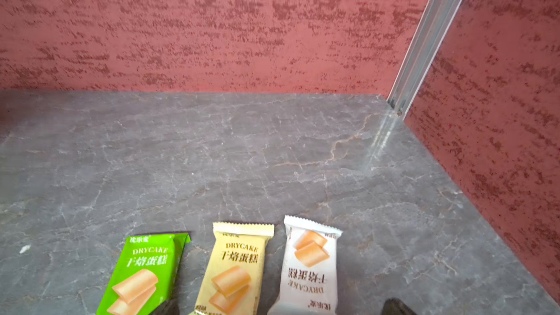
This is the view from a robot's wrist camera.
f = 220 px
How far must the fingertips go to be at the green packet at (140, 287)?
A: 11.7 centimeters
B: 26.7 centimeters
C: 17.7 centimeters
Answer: A
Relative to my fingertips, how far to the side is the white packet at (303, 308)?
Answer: Right 1.8 centimeters
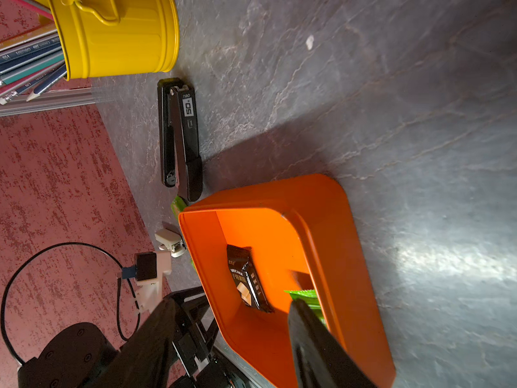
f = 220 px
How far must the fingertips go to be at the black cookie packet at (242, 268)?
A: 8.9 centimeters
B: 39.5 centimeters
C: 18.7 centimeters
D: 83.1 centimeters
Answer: C
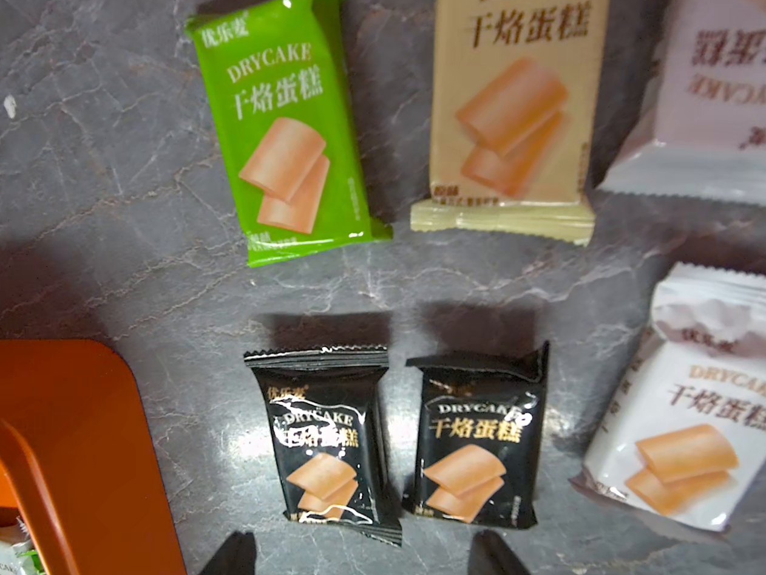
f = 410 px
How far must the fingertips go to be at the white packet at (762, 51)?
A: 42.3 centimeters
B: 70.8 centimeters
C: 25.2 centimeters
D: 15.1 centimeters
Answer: D
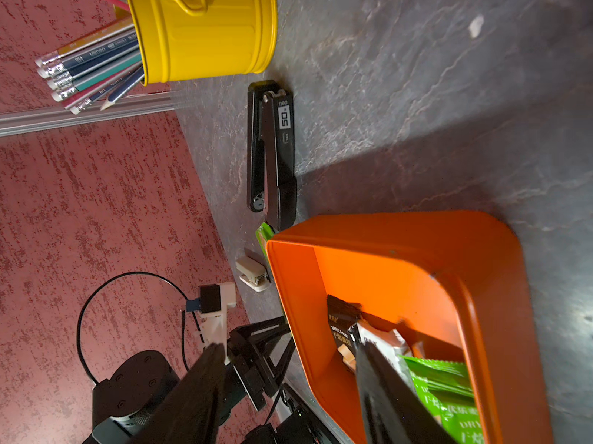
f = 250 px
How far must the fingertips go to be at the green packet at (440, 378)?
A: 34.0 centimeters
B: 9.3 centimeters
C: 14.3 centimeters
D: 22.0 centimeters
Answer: C
